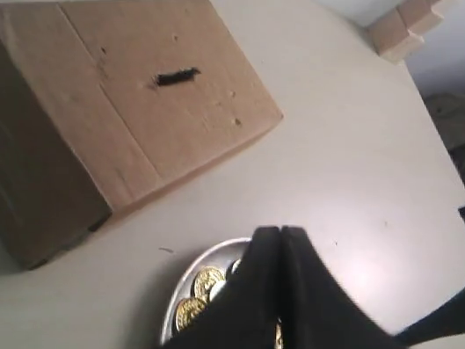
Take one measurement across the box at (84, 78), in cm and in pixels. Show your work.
Real size ≈ 13.3 cm
Endpoints: (41, 3), (153, 197)
Size in pixels = √((153 − 41)² + (197 − 3)²) = 224 px
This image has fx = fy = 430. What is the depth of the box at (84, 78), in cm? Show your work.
Distance from the camera = focal length × real size / size in pixels = 430 × 13.3 / 224 = 25.5 cm
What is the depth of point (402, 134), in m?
0.844
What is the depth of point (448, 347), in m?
0.593
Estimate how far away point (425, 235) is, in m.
0.701
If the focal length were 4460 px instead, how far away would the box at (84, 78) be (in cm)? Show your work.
Distance from the camera = focal length × real size / size in pixels = 4460 × 13.3 / 224 = 264.8 cm
